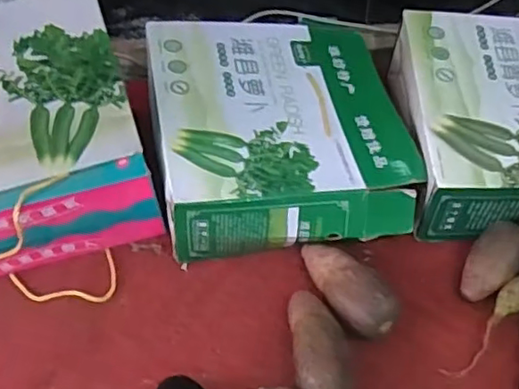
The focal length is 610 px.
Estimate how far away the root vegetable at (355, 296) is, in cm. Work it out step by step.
Edge pixels: (306, 244), (384, 334)
Real size ≈ 16.1 cm
Size in pixels = √((384 − 306)² + (334 − 244)²) = 119 px
Distance from the camera = focal length × real size / size in pixels = 610 × 16.1 / 119 = 82.5 cm
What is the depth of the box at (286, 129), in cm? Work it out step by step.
Edge pixels: (156, 150), (418, 150)
Real size ≈ 39.1 cm
Size in pixels = 418 − 156 = 262 px
Distance from the camera = focal length × real size / size in pixels = 610 × 39.1 / 262 = 91.0 cm
